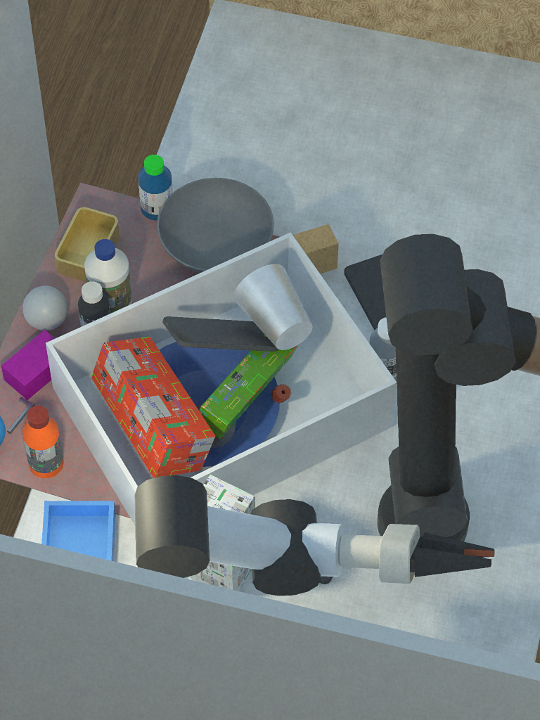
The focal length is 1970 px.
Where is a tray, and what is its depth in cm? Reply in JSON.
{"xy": [80, 526], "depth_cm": 277.2}
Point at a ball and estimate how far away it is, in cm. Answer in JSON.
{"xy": [45, 308], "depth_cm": 290.3}
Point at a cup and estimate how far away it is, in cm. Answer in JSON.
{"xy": [274, 306], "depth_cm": 280.9}
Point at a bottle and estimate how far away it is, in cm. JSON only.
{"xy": [42, 443], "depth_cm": 273.8}
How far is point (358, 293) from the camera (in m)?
2.987
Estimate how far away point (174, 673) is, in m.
2.357
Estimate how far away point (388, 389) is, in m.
2.769
